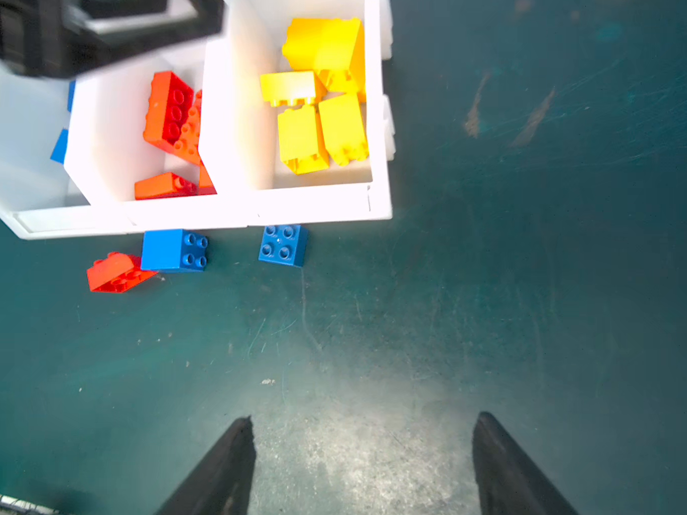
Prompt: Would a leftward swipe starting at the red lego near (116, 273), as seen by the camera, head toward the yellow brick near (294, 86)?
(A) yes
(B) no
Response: (B)

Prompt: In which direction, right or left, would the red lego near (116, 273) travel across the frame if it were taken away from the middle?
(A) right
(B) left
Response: (B)

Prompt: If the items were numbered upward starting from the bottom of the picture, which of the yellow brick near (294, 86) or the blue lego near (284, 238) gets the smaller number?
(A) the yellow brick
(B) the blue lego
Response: (B)

